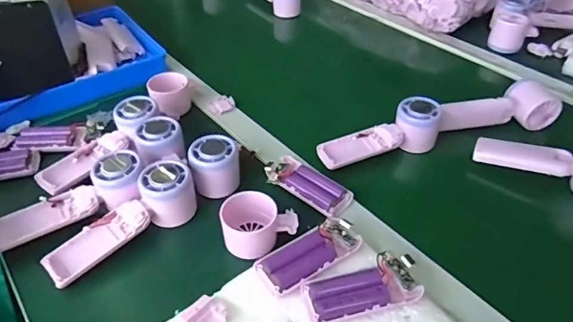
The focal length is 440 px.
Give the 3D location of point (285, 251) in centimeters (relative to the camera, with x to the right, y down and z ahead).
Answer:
(-0.1, 8.6, 42.4)

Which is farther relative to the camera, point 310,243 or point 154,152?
point 154,152

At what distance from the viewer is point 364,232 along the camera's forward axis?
466 millimetres

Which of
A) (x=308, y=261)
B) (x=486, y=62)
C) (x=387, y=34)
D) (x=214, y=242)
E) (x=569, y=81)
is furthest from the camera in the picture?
(x=387, y=34)

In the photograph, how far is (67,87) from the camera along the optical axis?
0.634 metres

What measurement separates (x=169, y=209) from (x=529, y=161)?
42.1 cm

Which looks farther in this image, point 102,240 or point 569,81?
point 569,81

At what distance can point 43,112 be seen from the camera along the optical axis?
63.2 centimetres

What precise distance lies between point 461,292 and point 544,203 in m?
0.198

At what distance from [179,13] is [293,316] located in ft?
4.293

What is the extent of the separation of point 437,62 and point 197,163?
1.893ft

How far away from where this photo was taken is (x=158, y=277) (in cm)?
50.4

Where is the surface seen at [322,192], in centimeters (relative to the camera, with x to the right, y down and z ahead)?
(4.1, 3.6, 50.4)

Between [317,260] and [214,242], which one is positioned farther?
[214,242]

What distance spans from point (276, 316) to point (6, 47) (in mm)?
522

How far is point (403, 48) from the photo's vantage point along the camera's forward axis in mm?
892

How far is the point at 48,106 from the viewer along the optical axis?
631 mm

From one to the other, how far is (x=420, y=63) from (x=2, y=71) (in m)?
0.720

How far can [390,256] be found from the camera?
41.8 centimetres

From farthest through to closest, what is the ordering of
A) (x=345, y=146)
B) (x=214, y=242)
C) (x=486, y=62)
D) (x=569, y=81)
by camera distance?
(x=486, y=62), (x=569, y=81), (x=345, y=146), (x=214, y=242)

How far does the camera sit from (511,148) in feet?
1.784

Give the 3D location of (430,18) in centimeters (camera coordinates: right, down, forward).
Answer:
(26.0, -25.7, 80.1)

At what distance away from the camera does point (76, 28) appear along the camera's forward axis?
2.478ft
